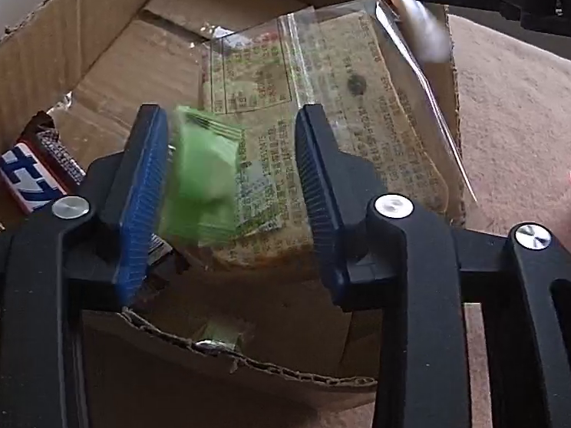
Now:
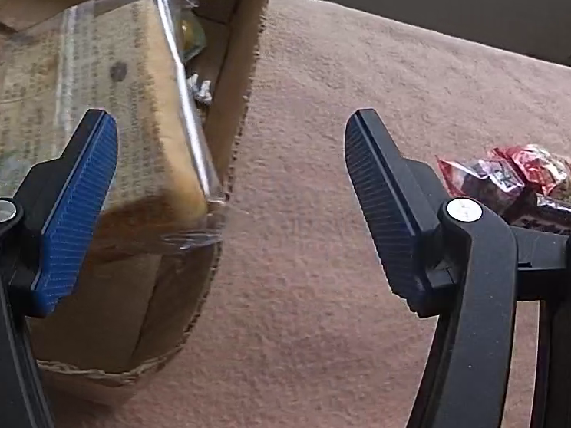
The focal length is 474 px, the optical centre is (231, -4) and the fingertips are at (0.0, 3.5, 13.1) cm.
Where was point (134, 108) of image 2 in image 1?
[389, 122]
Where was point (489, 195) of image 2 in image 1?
out of view
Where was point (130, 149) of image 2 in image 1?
[395, 162]
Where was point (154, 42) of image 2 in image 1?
[388, 56]
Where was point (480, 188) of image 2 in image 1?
out of view
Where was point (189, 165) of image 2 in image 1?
[455, 178]
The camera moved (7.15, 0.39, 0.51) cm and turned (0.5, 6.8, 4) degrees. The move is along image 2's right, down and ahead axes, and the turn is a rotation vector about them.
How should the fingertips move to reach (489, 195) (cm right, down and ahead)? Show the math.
Same point in image 1: out of view, so can't triangulate
Depth by eye ≈ 21.9 cm
Right of the camera ≈ 14.4 cm
Down from the camera ≈ 11.1 cm
From the fingertips = (right, down, depth) - fingertips = (14.4, 11.1, 21.9) - (0.0, 3.5, 13.1) = (14.4, 7.6, 8.8) cm
If I closed now, would that point be between the fingertips? no
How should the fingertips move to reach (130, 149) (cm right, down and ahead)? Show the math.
Same point in image 1: (395, 162)
Lens distortion: too large to triangulate
Depth by eye ≈ 14.1 cm
Right of the camera ≈ -3.2 cm
Down from the camera ≈ 4.8 cm
From the fingertips = (right, down, depth) - fingertips = (-3.2, 4.8, 14.1) - (0.0, 3.5, 13.1) = (-3.2, 1.3, 1.0) cm
If I closed now, would that point be between the fingertips? maybe
